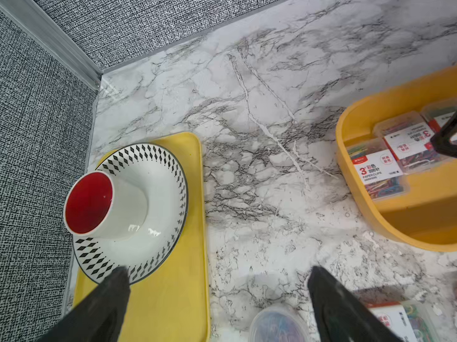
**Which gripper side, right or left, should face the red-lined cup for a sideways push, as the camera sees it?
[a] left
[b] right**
[a]

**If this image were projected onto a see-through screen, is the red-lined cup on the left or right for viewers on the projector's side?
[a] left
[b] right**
[a]

